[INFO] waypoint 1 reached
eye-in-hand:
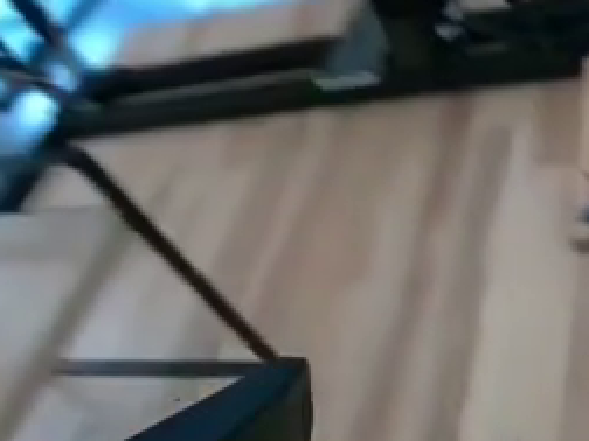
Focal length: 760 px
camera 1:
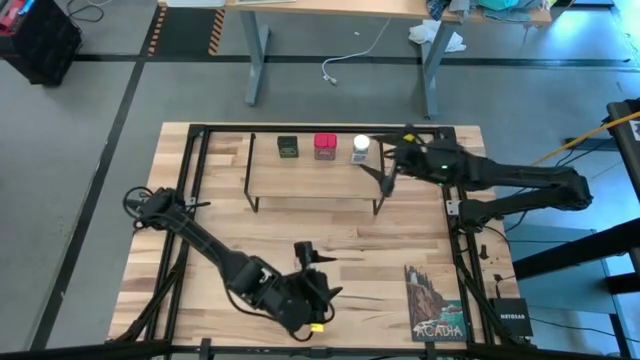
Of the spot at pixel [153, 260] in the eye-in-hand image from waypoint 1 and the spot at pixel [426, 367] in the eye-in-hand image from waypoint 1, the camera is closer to the spot at pixel [426, 367] in the eye-in-hand image from waypoint 1.
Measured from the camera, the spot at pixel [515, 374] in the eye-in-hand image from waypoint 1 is 38.5 centimetres away.
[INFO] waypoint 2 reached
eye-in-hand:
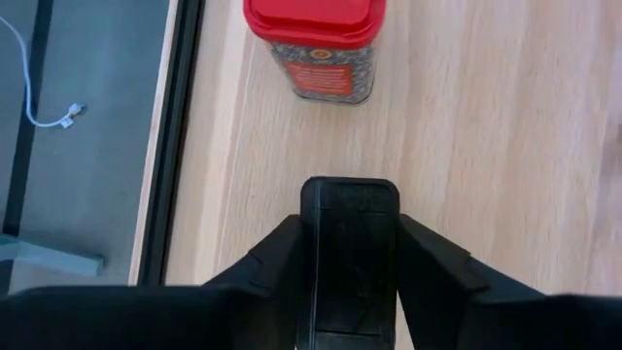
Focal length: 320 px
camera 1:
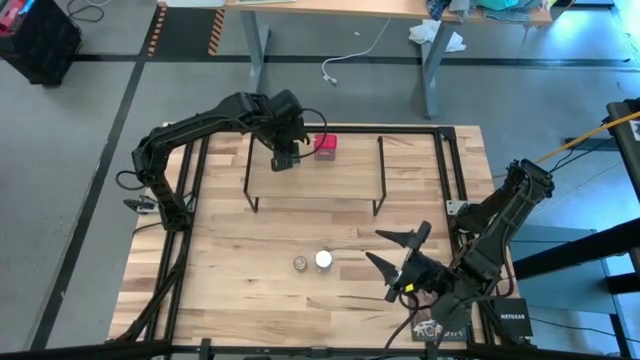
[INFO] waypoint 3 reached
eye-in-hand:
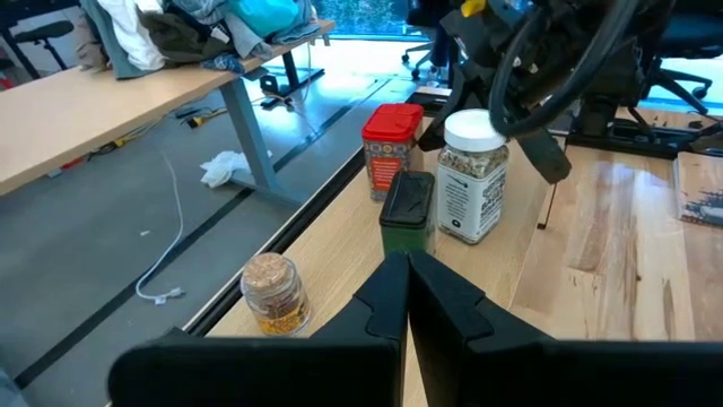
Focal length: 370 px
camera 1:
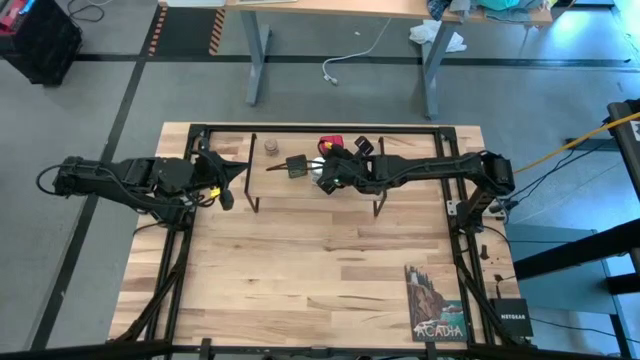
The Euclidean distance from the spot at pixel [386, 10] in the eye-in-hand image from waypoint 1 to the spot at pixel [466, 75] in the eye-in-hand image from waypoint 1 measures 7.5 centimetres.
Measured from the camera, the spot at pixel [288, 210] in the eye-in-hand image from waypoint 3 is 190.8 centimetres away.
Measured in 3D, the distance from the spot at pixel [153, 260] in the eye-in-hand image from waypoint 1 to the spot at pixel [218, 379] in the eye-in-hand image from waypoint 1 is 14.4 centimetres.
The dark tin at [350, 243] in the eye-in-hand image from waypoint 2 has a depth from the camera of 9.4 centimetres.
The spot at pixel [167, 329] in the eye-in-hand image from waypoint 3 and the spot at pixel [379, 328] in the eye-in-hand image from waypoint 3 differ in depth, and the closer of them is the spot at pixel [379, 328] in the eye-in-hand image from waypoint 3.
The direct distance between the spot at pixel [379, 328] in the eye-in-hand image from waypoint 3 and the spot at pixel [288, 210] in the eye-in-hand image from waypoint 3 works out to 188.9 centimetres.
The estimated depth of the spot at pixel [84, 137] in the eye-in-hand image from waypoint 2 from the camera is 123.1 centimetres.
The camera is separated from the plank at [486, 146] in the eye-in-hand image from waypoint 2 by 16.6 centimetres.
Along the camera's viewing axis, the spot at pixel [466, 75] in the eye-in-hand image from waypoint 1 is 55.9 centimetres out.
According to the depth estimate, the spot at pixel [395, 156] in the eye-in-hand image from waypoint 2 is 17.2 centimetres from the camera.
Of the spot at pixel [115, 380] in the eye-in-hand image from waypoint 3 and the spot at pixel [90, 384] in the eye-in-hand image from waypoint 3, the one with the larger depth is the spot at pixel [90, 384] in the eye-in-hand image from waypoint 3.
